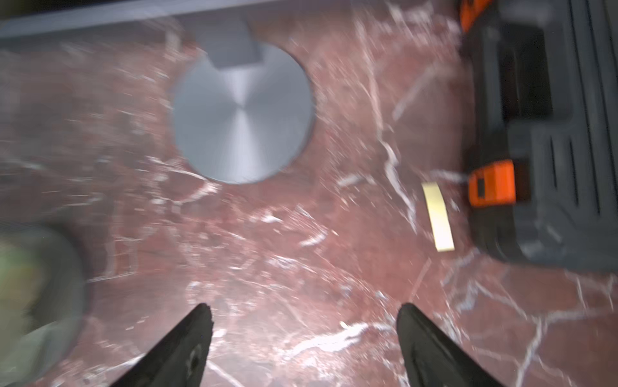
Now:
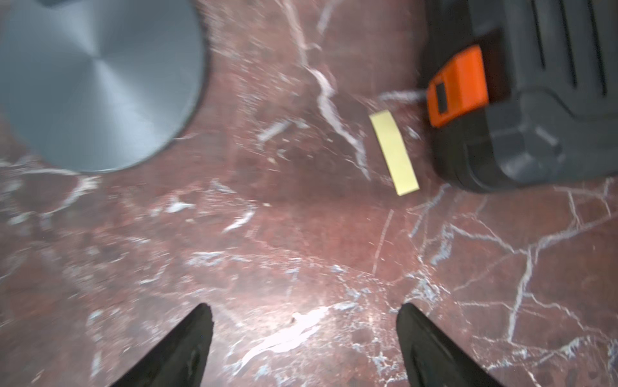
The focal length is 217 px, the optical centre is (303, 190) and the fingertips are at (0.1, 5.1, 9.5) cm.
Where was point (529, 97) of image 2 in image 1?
[543, 205]
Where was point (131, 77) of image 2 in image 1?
[259, 124]
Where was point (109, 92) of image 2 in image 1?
[243, 131]
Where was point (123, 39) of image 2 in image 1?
[262, 98]
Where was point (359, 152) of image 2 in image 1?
[411, 210]
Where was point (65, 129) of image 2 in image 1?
[207, 148]
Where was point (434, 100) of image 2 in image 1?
[475, 187]
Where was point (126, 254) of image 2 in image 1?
[226, 245]
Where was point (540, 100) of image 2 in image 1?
[552, 209]
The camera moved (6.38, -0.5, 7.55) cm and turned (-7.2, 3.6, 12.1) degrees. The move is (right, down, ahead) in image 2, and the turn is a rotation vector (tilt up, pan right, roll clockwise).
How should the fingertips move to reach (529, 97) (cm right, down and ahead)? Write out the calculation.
In image 1: (543, 205)
Lens distortion: small, but non-square pixels can throw off triangulation
Estimated depth ~ 12.9 cm
Right of the camera ~ 13.4 cm
Down from the camera ~ -5.1 cm
From the fingertips = (right, down, depth) - fingertips = (13.4, -5.1, 12.9) - (0.1, 5.1, 9.5) = (13.3, -10.2, 3.4) cm
Is that point where the fingertips would close? no
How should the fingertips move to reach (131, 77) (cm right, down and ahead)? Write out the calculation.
In image 1: (259, 124)
Lens distortion: small
With the camera's turn undone = (259, 124) rotated by (7.2, -3.6, -12.1) degrees = (226, 105)
Shift in x = 226 - 131 = 95 px
Pixels from centre = 226 - 303 = -77 px
Depth = (focal length * move right - pixels from centre * move ahead) / shift = (217 * 6.38 - (-77) * 7.55) / 95 = (1384.46 - (-581.35)) / 95 = 1965.81 / 95 = 20.7 cm
Right of the camera ~ -16.5 cm
Down from the camera ~ -9.9 cm
From the fingertips = (right, down, depth) - fingertips = (-16.5, -9.9, 20.7) - (0.1, 5.1, 9.5) = (-16.6, -15.0, 11.2) cm
Is that point where the fingertips would close? no
